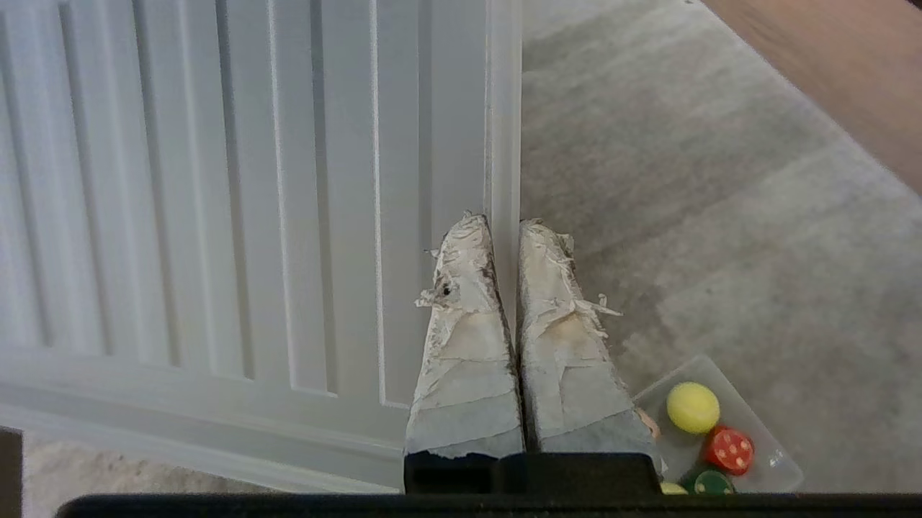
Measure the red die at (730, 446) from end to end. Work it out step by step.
Physical size ≈ 5.8 cm
Edge pixels: (720, 468), (739, 431)
Apparent size = √((739 − 720)² + (468 − 431)²) = 42 px
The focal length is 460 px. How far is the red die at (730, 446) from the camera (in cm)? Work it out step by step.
Depth = focal length × physical size ÷ apparent size = 460 × 5.8 ÷ 42 = 63.5 cm
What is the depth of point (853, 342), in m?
0.680
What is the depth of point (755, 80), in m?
0.897
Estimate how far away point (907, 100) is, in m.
0.833
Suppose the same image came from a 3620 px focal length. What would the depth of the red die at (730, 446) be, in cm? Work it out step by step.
Depth = focal length × physical size ÷ apparent size = 3620 × 5.8 ÷ 42 = 499.9 cm
